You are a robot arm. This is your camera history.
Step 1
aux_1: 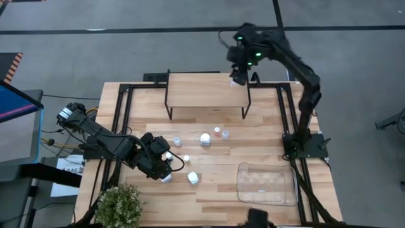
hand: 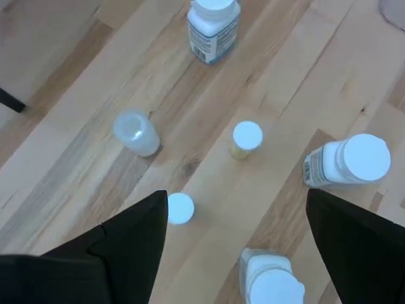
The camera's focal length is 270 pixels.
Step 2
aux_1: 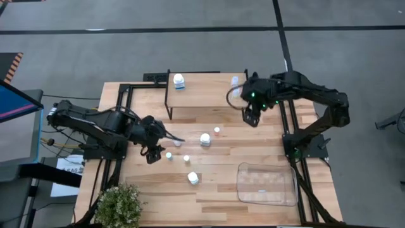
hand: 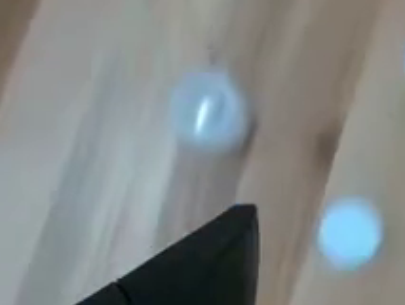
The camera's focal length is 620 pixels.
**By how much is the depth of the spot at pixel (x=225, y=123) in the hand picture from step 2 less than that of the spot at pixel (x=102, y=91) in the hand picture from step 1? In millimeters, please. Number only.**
49

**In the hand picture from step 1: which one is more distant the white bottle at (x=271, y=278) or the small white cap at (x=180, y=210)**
small white cap

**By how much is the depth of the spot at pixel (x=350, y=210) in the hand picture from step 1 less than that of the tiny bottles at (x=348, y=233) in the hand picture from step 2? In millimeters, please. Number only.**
175

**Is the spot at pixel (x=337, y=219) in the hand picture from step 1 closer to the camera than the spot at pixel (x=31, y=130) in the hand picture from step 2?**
yes

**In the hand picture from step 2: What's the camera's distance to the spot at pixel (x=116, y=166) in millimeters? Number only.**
337

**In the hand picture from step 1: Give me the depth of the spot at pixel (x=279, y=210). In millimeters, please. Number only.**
288

